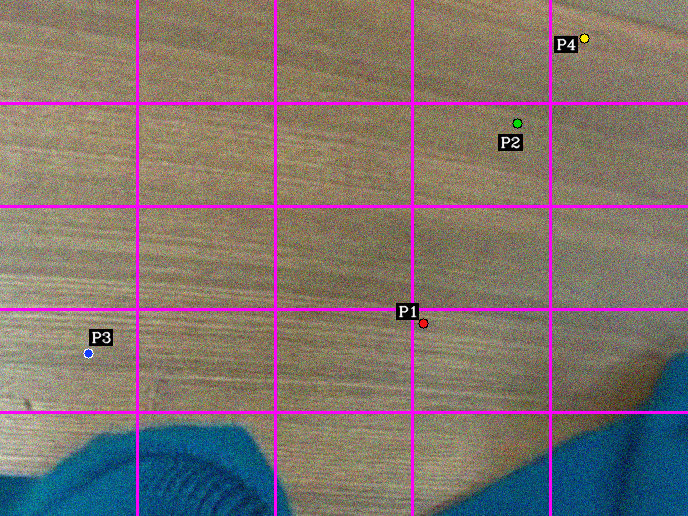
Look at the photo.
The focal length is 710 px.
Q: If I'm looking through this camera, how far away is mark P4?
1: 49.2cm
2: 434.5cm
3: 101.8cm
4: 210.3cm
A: 1
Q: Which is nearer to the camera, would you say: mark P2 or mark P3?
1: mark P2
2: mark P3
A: 2
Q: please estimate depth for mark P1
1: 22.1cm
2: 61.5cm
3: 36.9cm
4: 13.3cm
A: 3
